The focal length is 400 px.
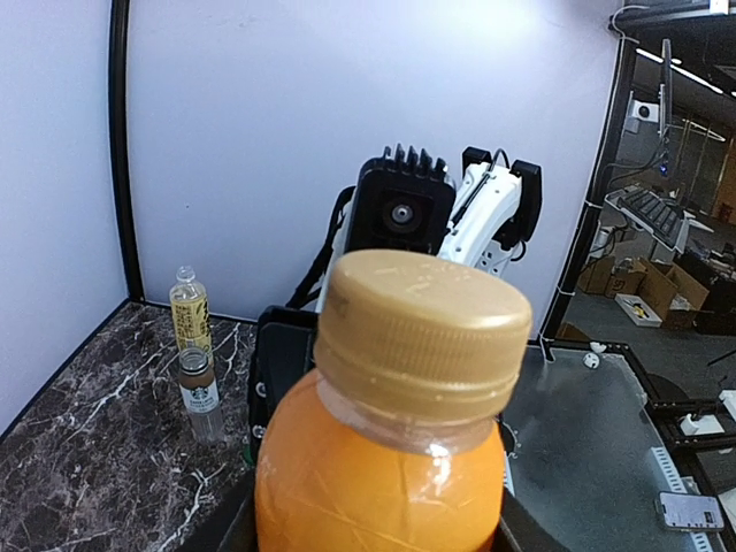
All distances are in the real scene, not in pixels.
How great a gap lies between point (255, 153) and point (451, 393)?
766 millimetres

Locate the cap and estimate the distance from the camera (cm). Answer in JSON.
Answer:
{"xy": [420, 316], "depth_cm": 6.2}

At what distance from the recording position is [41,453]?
1.445ft

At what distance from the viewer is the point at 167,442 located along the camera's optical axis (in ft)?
1.744

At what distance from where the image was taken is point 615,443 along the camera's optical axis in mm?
595

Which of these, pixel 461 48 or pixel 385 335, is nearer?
pixel 385 335

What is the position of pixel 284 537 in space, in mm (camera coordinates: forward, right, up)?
(68, -15, -54)

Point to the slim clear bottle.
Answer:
(200, 391)

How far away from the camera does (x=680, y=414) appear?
0.642 meters

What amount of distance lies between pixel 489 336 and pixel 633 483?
2.396 feet

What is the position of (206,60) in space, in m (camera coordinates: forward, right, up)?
(0.664, -0.302, 0.431)

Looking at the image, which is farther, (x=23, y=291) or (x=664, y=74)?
(x=23, y=291)

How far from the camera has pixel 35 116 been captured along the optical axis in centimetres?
48.4

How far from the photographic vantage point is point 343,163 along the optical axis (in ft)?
2.423

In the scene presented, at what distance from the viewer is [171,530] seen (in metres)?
0.060

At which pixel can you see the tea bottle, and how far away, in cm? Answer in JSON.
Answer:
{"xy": [190, 313], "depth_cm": 60.3}

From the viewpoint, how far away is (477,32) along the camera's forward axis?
59.6 cm

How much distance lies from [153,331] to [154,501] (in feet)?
1.356

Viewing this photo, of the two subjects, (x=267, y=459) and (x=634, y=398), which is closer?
(x=267, y=459)

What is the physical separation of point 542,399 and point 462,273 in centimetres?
74.8
